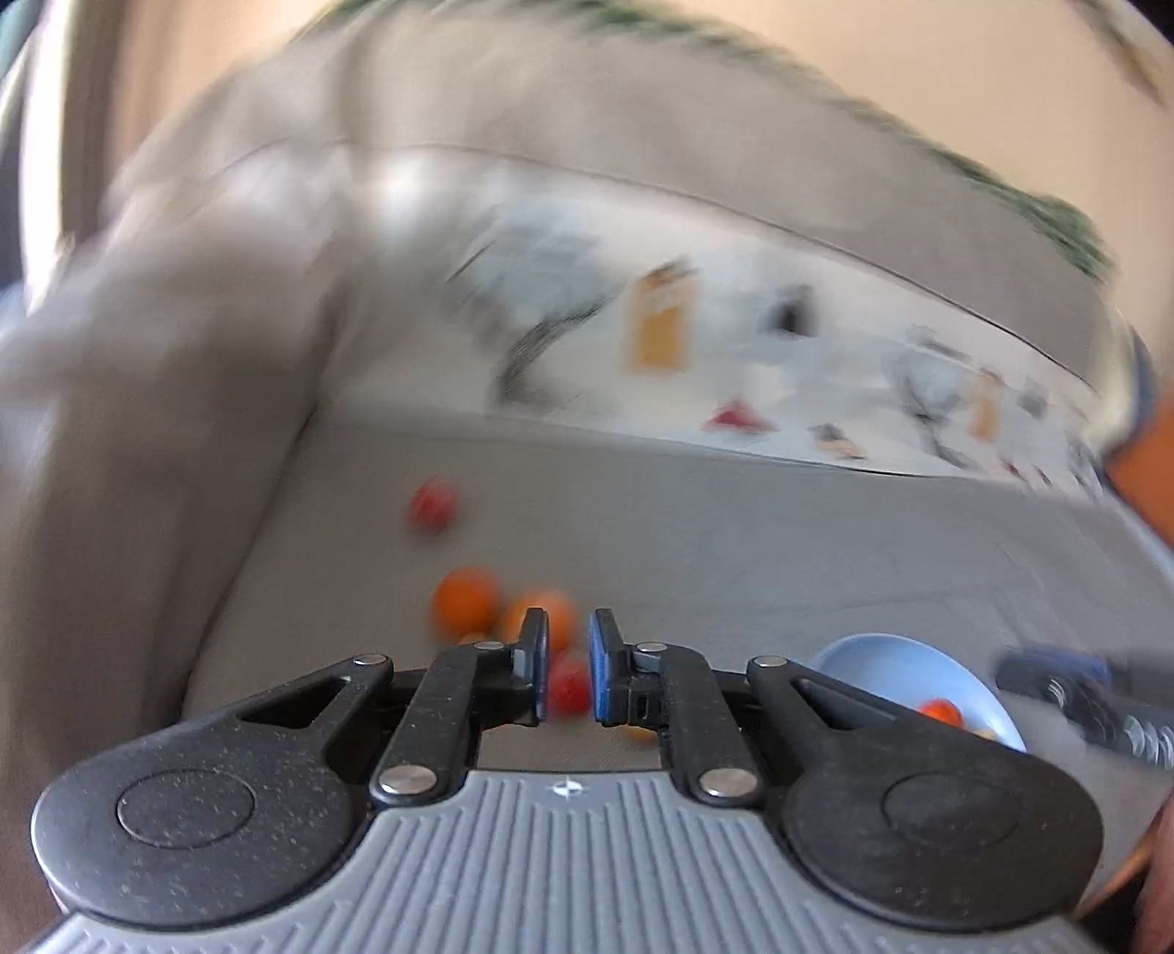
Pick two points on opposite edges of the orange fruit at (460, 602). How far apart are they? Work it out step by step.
Physical span ≈ 4.0 cm
Opposite edges: (431, 611), (500, 592)
Span in the image = √((500 - 431)² + (611 - 592)²) = 72 px
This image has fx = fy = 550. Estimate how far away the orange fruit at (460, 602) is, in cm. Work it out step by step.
Depth = focal length · physical span / span in the image = 550 · 4.0 / 72 = 30.6 cm
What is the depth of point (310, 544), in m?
0.316
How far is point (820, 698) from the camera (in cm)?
8.2
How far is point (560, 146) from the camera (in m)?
0.492
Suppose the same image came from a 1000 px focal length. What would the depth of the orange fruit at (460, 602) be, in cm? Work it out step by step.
Depth = focal length · physical span / span in the image = 1000 · 4.0 / 72 = 55.6 cm
